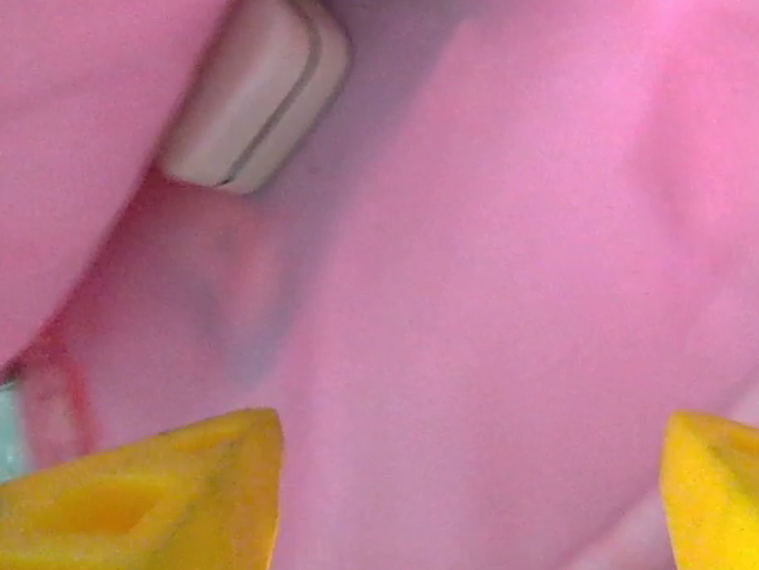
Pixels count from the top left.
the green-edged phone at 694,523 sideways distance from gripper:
No green-edged phone in view.
